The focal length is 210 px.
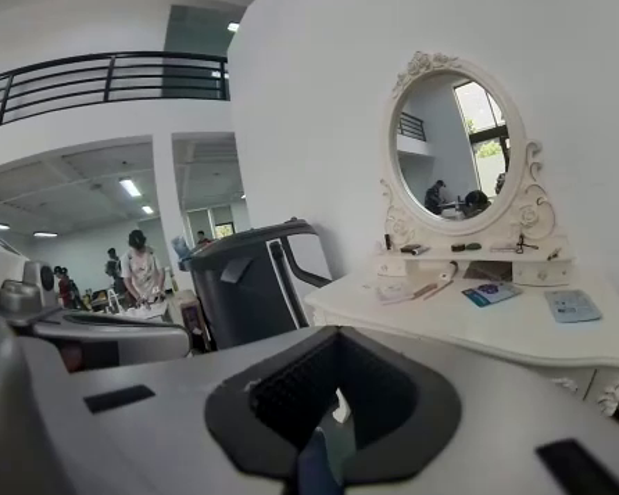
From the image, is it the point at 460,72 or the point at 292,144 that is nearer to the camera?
the point at 460,72

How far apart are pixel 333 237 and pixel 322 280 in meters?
0.279

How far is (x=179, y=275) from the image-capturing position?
2074 millimetres

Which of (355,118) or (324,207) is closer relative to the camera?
(355,118)

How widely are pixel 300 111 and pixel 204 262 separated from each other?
107.6 cm

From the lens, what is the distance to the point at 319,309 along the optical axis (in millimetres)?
809

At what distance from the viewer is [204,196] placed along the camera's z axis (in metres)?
4.663

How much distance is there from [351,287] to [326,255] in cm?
53.9

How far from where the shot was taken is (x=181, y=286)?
6.846ft

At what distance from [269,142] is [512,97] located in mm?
1634

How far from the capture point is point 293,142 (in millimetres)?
1350

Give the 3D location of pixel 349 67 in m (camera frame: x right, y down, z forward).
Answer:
(0.172, -0.897, 0.813)

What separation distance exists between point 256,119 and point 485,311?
2138mm

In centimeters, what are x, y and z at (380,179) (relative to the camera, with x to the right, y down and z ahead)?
(31.5, -30.2, 86.2)

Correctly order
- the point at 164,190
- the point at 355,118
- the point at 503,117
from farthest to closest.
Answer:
the point at 164,190
the point at 355,118
the point at 503,117

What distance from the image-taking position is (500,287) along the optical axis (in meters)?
0.460

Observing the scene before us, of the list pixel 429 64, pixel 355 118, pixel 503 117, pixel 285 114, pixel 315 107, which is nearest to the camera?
pixel 503 117

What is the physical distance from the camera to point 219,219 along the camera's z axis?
16.086ft

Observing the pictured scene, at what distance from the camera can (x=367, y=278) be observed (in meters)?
0.875

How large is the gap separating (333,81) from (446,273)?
3.599 ft

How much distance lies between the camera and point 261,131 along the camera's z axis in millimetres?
1705

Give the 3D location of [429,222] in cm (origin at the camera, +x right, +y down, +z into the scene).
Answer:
(47.0, -9.3, 73.6)

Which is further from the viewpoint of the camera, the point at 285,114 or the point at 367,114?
the point at 285,114
